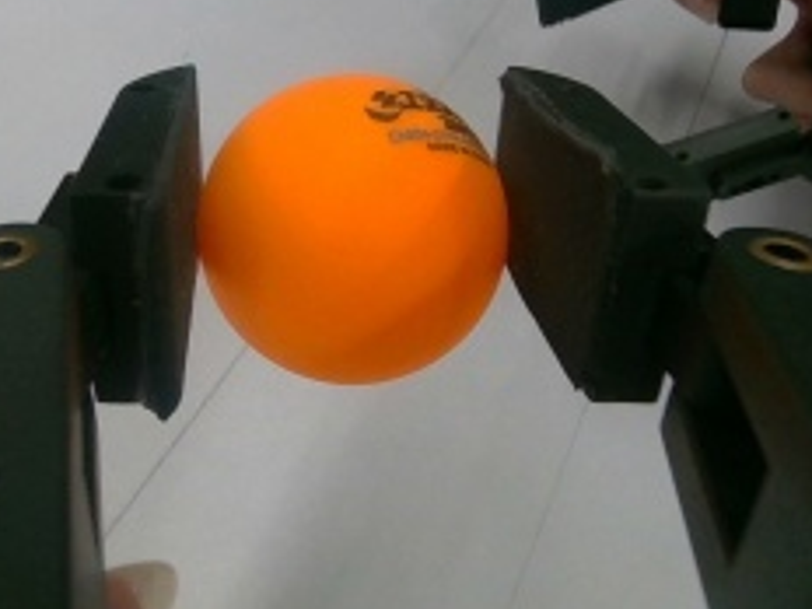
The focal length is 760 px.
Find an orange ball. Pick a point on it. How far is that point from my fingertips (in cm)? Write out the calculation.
Where the fingertips would meet: pixel (334, 163), depth ~ 10.8 cm
Orange ball: pixel (355, 204), depth ~ 7.7 cm
Forward = object depth - fingertip depth = 7.7 - 10.8 = -3.1 cm
Right of the fingertips ~ 0.1 cm
Down from the fingertips ~ 0.5 cm
Distance = sqrt(forward**2 + right**2 + down**2) = sqrt((-3.1)**2 + 0.1**2 + 0.5**2) = 3.1 cm
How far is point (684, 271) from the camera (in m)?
0.079
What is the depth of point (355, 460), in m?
0.203
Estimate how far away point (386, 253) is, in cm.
7.7
